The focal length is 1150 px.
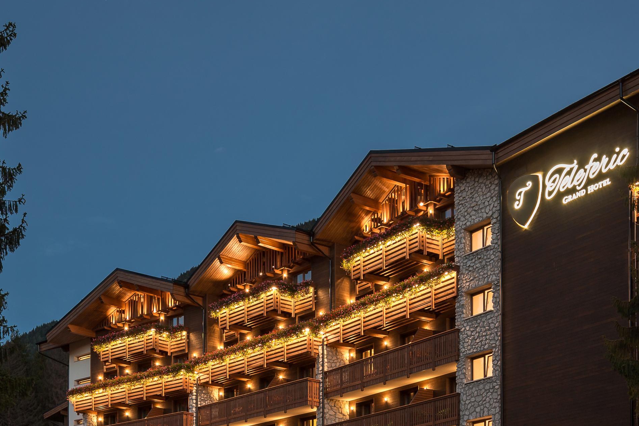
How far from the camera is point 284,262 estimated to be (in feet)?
175

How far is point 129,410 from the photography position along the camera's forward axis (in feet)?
207

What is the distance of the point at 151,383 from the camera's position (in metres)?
59.6

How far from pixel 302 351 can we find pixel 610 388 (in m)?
18.2

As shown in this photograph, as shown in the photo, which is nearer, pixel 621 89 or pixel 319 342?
pixel 621 89

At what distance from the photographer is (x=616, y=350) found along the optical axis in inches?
1073

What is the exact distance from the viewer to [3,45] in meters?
26.0

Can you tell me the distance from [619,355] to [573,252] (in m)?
9.89

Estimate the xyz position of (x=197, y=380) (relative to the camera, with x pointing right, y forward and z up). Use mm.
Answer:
(-6125, 57433, -8415)

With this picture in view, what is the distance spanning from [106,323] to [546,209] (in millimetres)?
34742

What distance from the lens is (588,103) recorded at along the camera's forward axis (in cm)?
3684

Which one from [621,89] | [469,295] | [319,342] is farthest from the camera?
[319,342]

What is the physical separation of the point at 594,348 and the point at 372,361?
39.9ft

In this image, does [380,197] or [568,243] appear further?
[380,197]

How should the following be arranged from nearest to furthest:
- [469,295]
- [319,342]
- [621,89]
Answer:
1. [621,89]
2. [469,295]
3. [319,342]

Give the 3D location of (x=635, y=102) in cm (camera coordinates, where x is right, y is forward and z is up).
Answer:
(977, 3564, 341)

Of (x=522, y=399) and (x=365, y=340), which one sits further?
(x=365, y=340)

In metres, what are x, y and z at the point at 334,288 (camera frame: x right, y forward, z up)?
(0.66, 50.46, -3.32)

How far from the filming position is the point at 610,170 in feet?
118

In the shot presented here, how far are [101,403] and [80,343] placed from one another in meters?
5.58

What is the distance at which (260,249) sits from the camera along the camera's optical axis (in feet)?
183

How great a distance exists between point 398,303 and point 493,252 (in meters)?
5.62

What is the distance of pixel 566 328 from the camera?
3671 centimetres
